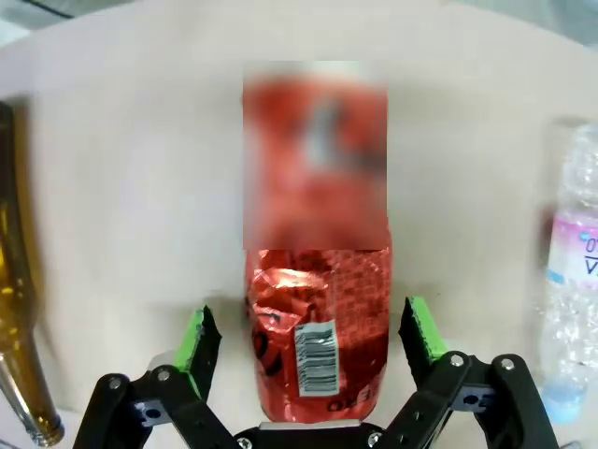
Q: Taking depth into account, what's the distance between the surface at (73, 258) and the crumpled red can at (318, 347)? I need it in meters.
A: 0.131 m
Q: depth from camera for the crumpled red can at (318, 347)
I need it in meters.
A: 0.104 m
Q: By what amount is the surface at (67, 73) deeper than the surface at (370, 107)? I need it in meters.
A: 0.033 m
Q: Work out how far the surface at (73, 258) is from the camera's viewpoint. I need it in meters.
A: 0.146 m
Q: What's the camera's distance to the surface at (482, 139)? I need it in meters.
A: 0.141 m
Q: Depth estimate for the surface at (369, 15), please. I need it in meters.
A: 0.129 m
